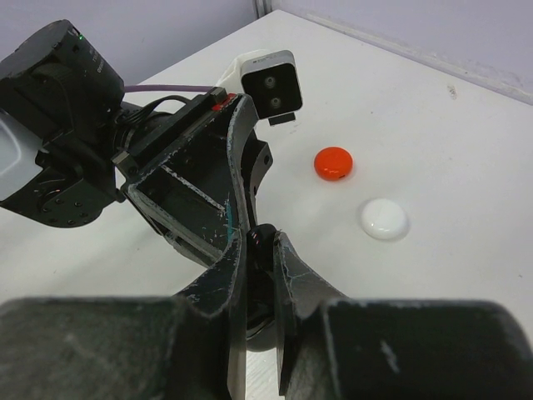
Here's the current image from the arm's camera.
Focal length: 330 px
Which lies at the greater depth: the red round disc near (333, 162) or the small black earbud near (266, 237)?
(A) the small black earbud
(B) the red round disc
B
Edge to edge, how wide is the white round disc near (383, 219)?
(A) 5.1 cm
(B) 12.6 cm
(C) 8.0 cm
A
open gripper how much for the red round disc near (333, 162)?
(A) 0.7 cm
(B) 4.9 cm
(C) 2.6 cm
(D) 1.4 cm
B
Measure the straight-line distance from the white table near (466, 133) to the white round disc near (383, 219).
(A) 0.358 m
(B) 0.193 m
B
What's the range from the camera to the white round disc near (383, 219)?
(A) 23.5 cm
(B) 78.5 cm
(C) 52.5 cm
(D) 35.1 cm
D
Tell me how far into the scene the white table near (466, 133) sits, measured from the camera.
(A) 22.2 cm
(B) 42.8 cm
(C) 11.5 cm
B
